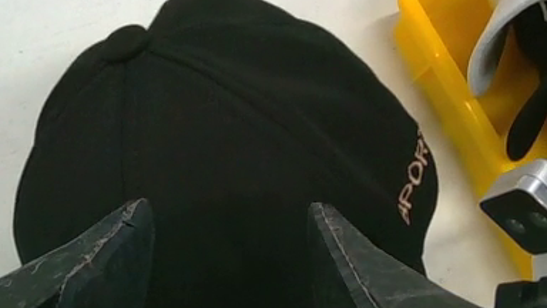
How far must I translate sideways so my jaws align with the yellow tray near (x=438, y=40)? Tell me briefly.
Around 5.5 in to the right.
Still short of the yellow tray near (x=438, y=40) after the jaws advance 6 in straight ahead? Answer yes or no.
yes
